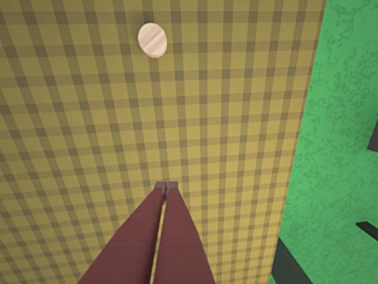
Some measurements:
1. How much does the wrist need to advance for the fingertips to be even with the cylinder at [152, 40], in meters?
About 0.177 meters, forward only.
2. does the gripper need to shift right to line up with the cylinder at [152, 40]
No
